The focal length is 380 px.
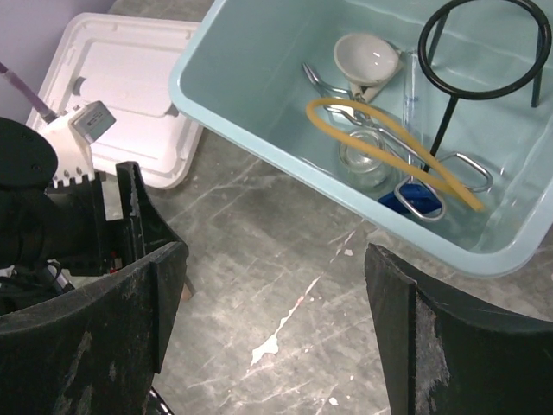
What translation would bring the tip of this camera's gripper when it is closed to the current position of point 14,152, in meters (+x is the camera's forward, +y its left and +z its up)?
(0.092, 0.166, 0.053)

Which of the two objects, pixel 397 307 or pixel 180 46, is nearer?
pixel 397 307

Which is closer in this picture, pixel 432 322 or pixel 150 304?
pixel 432 322

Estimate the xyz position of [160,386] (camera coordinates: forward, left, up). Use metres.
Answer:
(0.420, 0.129, -0.199)

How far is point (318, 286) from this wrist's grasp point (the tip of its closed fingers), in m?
0.243

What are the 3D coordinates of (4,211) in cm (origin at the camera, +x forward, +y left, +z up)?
(24.4, 17.4, -0.2)

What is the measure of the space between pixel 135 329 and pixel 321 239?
0.298 m

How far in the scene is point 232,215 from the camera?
0.430m

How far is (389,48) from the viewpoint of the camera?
378 mm

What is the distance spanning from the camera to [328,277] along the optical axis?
378mm

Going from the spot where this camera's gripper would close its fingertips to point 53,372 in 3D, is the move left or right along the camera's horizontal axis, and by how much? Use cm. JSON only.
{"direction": "left", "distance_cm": 4.0}

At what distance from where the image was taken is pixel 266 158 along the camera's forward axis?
26.7 cm

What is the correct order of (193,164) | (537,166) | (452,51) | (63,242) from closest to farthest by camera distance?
(537,166) < (63,242) < (452,51) < (193,164)

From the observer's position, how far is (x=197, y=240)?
0.440 meters

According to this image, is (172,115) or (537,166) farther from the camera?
(172,115)

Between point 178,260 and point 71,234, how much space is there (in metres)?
0.213

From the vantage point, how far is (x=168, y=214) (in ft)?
1.514

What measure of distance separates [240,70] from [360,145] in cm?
14.4

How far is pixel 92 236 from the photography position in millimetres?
328

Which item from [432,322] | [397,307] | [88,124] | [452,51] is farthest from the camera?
[452,51]

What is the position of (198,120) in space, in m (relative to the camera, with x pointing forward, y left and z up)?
(0.294, 0.061, 0.068)

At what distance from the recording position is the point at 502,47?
0.311m

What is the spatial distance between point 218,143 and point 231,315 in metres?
0.200

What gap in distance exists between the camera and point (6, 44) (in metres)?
0.530

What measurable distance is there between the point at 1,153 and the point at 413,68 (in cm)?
36.3

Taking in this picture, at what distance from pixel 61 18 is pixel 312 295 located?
0.542 metres

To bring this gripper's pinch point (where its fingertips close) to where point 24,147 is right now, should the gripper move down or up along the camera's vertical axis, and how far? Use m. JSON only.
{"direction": "up", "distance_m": 0.057}
